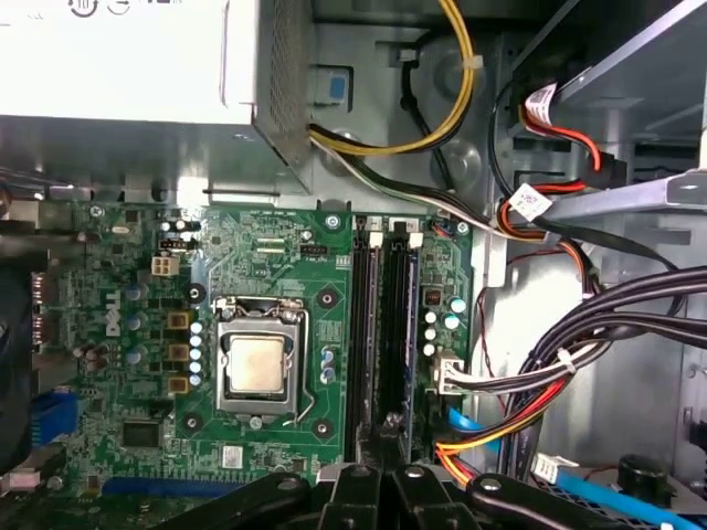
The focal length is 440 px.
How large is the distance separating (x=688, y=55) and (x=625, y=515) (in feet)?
0.685

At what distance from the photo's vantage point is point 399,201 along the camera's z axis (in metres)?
0.253

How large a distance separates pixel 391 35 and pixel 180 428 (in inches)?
10.16

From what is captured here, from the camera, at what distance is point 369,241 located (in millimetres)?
242

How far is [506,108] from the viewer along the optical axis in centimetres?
24.8

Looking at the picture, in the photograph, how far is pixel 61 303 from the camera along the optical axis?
0.248 meters

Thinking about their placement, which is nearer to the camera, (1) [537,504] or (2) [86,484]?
(1) [537,504]

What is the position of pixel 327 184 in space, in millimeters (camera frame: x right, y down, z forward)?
(-14, -50, 255)

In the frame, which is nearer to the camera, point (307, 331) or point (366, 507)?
point (366, 507)

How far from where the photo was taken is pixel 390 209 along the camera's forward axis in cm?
25.4

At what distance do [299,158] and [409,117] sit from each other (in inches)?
3.58

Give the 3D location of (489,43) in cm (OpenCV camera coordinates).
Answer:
(7.9, -13.0, 24.8)

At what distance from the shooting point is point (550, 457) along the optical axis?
0.219 meters

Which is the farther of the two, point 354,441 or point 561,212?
point 354,441

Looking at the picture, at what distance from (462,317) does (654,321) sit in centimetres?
9.4

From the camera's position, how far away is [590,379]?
270mm

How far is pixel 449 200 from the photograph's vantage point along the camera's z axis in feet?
0.784

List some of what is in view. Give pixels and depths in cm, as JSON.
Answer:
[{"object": "processor socket", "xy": [257, 364], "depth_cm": 24.4}]
